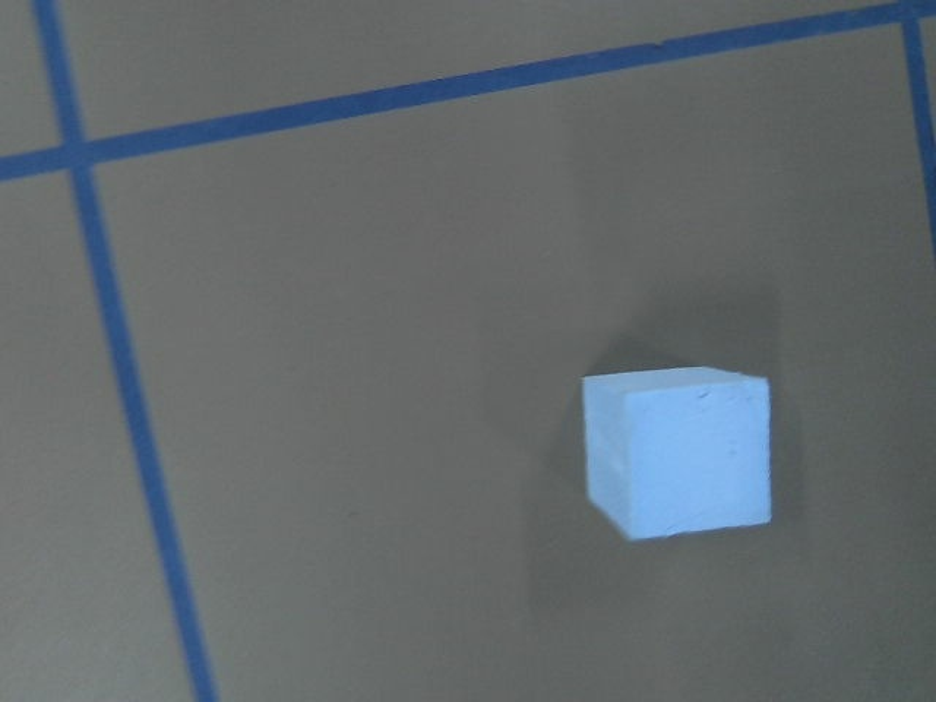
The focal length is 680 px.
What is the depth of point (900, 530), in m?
0.359
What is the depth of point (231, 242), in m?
0.308
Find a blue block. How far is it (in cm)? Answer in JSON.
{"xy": [677, 438], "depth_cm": 27.6}
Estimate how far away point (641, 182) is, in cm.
32.9
